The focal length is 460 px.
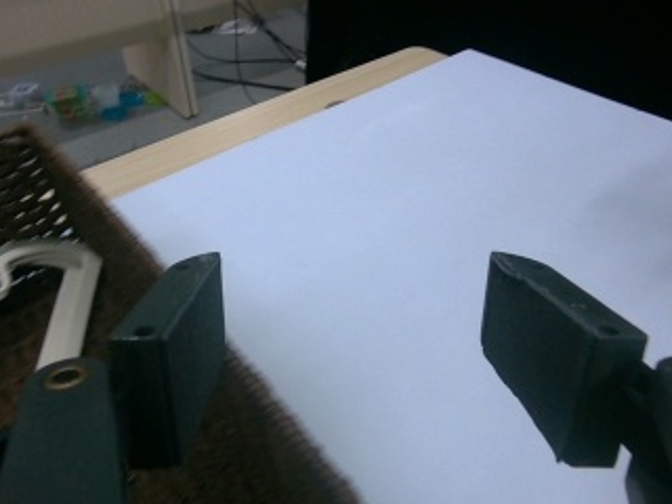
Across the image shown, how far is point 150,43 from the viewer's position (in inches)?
66.02

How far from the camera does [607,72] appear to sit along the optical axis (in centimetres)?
98.0

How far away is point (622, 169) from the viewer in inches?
18.78

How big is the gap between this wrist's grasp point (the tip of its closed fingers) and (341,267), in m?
0.247

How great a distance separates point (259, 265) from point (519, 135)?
0.341 meters

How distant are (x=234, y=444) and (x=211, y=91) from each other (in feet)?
6.318

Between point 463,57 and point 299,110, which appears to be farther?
point 463,57

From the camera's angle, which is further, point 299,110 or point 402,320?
point 299,110

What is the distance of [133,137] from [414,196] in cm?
156.2

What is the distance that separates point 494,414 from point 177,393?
25.3 cm

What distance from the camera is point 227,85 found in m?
1.962

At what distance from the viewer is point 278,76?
2.019m

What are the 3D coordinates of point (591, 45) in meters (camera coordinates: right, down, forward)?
(0.543, -0.441, 0.983)

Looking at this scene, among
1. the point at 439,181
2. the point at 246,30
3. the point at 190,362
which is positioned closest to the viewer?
the point at 190,362

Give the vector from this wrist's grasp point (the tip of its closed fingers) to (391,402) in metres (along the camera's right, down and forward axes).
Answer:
(0.028, 0.086, 0.168)

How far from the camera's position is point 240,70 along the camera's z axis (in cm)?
205.3

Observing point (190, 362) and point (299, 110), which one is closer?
point (190, 362)

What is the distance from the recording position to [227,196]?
0.417m

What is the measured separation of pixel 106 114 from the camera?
179.3 cm

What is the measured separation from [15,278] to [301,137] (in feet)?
0.985

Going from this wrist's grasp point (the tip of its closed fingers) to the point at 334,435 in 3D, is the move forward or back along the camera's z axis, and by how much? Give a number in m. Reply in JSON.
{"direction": "forward", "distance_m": 0.151}

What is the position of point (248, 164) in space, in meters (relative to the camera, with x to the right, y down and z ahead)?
(-0.088, -0.088, 0.455)

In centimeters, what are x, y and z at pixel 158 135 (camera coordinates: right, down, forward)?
(-67.9, -44.5, 170.2)

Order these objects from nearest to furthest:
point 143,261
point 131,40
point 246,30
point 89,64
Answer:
1. point 143,261
2. point 131,40
3. point 89,64
4. point 246,30

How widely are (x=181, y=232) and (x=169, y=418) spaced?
0.331 m

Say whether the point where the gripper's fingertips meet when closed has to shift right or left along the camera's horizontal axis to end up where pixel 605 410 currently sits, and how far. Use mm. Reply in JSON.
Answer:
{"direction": "right", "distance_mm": 37}

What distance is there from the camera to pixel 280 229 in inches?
15.25
